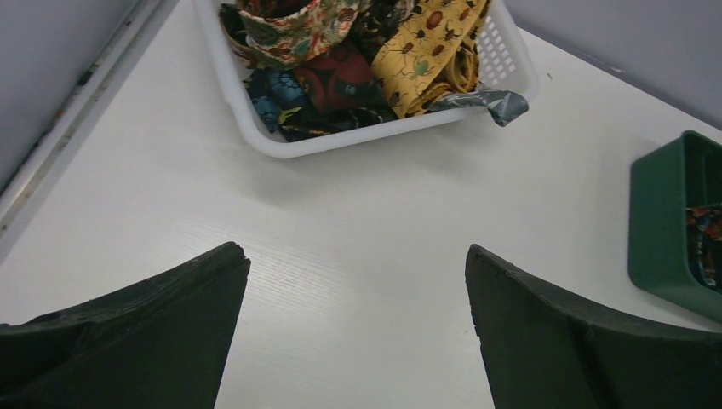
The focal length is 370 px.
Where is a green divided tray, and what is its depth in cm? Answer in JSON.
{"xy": [678, 172], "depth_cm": 49.3}
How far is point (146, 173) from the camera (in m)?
0.377
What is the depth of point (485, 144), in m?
0.514
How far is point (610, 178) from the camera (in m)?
0.566
